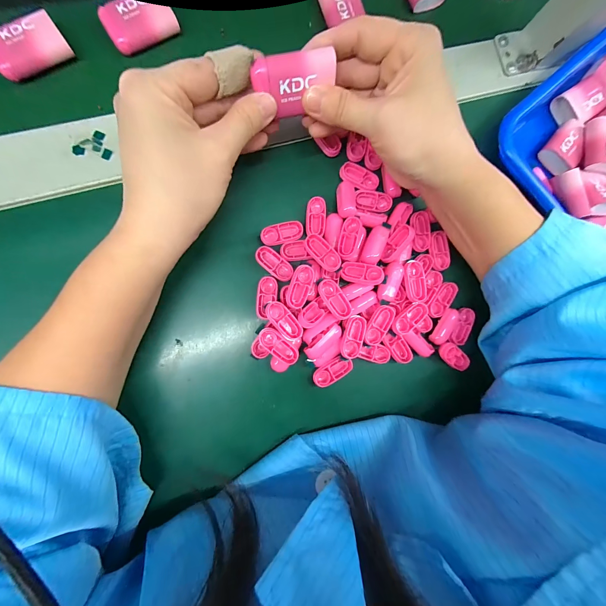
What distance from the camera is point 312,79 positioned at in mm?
173

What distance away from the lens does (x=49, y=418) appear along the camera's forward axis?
0.478 feet

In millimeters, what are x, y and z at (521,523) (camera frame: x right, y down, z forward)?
(109, 110, 141)

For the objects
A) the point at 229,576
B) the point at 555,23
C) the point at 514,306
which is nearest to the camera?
the point at 229,576

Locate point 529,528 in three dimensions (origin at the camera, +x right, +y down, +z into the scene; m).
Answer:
(0.110, 0.109, 0.137)

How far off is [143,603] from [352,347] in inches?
7.25

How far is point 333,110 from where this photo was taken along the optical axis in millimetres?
178

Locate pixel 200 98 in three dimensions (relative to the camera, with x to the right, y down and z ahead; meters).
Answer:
(-0.057, -0.114, 0.157)

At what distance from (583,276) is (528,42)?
0.24 meters

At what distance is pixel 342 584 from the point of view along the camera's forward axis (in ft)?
0.45

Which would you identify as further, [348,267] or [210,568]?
[348,267]

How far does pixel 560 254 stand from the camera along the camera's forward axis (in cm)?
18.9

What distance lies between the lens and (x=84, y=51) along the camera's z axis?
223 mm

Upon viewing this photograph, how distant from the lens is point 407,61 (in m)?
0.17

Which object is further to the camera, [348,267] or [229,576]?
[348,267]

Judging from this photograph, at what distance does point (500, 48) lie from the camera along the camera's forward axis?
0.27 metres

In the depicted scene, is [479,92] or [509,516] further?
[479,92]

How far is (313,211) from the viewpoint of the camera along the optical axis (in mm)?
231

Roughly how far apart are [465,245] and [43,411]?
29.1cm

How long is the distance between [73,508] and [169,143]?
192 mm

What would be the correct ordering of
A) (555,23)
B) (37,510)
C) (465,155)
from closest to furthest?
1. (37,510)
2. (465,155)
3. (555,23)

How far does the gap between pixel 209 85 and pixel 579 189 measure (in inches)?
11.79

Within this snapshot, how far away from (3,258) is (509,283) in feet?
1.20
